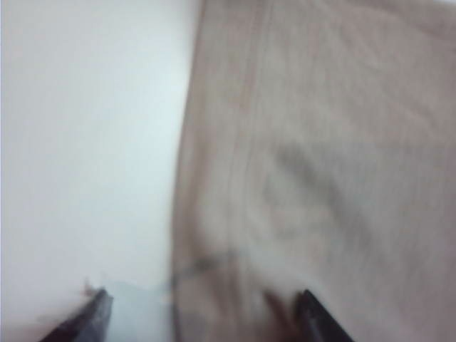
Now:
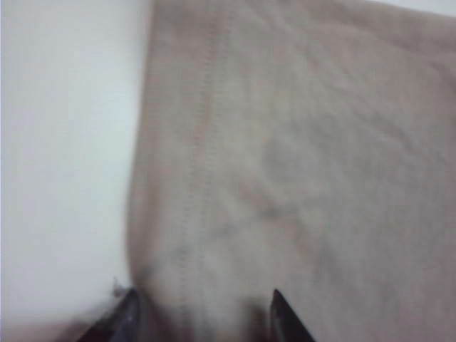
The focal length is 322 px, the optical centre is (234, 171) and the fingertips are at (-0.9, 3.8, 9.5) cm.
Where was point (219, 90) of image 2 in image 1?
[263, 59]
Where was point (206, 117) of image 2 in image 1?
[251, 84]
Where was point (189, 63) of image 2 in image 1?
[237, 32]
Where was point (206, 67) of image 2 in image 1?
[252, 36]
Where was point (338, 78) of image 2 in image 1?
[369, 56]
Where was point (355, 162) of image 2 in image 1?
[386, 136]
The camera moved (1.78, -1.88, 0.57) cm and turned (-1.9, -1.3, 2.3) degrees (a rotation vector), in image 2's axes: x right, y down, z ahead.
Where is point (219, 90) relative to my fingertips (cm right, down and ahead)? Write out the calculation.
Match in image 1: (263, 59)
Lens distortion: small
Without the rotation = (263, 59) rotated by (1.9, 1.3, -2.3) degrees = (266, 45)
Shift in x = 266 - 219 = 47 px
Pixels from centre = 266 - 234 = 32 px
Depth = (focal length · move right - pixels from centre · move ahead) / shift = (322 · 1.78 - 32 · 0.57) / 47 = (573.16 - 18.24) / 47 = 554.92 / 47 = 11.8 cm
Right of the camera = (x - centre x) · depth / focal length = (219 - 234) · 11.8 / 322 = -0.5 cm
Down from the camera = (y - centre y) · depth / focal length = (90 - 171) · 11.8 / 322 = -3.0 cm
Offset = (right, down, depth) - fingertips = (-0.5, -3.0, 11.8) - (-0.9, 3.8, 9.5) = (0.4, -6.8, 2.3) cm
Between the fingers? no
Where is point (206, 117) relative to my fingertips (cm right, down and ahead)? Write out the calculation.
Match in image 1: (251, 84)
Lens distortion: small
Without the rotation = (251, 84) rotated by (1.9, 1.3, -2.3) degrees = (255, 72)
Shift in x = 255 - 206 = 49 px
Pixels from centre = 255 - 234 = 21 px
Depth = (focal length · move right - pixels from centre · move ahead) / shift = (322 · 1.78 - 21 · 0.57) / 49 = (573.16 - 11.97) / 49 = 561.19 / 49 = 11.5 cm
Right of the camera = (x - centre x) · depth / focal length = (206 - 234) · 11.5 / 322 = -1.0 cm
Down from the camera = (y - centre y) · depth / focal length = (117 - 171) · 11.5 / 322 = -1.9 cm
Offset = (right, down, depth) - fingertips = (-1.0, -1.9, 11.5) - (-0.9, 3.8, 9.5) = (-0.1, -5.7, 2.0) cm
Between the fingers? no
